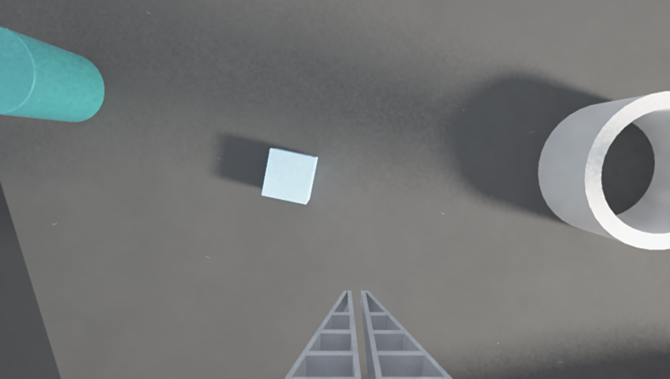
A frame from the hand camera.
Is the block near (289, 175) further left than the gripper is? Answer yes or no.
yes
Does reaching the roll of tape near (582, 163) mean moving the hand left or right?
right
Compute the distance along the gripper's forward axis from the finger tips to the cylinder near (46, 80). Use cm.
9.8
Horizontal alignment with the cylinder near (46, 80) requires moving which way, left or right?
left
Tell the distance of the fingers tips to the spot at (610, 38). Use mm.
262
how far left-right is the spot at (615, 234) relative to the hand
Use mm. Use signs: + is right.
165
